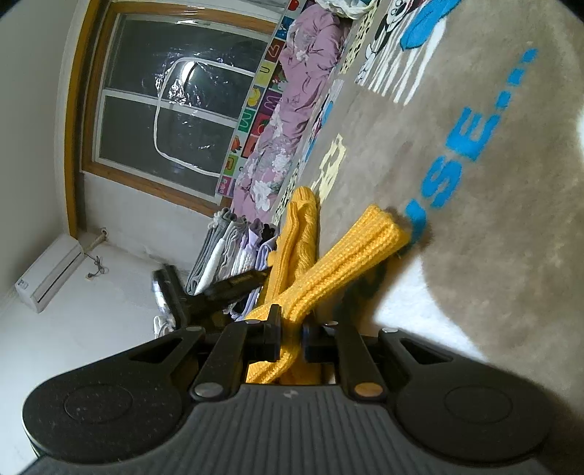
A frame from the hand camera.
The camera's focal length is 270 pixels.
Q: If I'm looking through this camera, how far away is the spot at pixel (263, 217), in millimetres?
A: 1625
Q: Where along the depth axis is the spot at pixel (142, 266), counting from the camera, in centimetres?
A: 241.8
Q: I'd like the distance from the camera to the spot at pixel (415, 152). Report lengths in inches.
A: 5.5
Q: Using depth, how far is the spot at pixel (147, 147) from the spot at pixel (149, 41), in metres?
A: 0.896
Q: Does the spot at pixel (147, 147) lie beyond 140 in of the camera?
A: no
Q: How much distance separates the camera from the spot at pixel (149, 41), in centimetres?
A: 139.9
